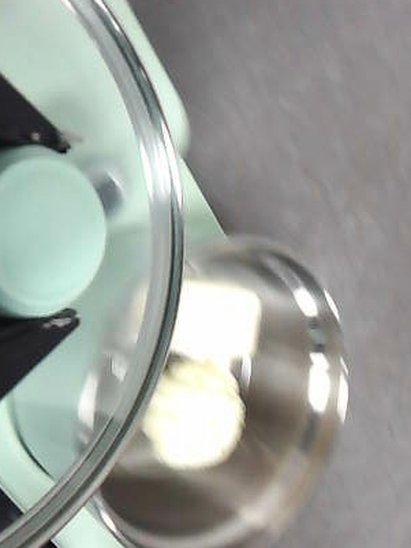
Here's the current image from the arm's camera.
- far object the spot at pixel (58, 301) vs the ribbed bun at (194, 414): The ribbed bun at (194, 414).
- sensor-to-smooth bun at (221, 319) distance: 32.4 centimeters.
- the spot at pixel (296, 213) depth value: 51.4 centimeters.
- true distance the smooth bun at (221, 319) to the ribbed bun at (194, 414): 5.0 centimeters.
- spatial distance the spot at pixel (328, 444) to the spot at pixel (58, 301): 27.4 centimeters.
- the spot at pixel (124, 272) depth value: 18.8 centimeters.
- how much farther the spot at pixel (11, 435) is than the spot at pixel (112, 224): 13.7 centimeters.
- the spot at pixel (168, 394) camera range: 32.1 centimeters.
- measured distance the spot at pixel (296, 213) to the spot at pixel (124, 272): 34.4 centimeters.
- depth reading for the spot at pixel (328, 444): 35.2 centimeters.
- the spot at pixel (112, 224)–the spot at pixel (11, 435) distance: 18.2 centimeters.
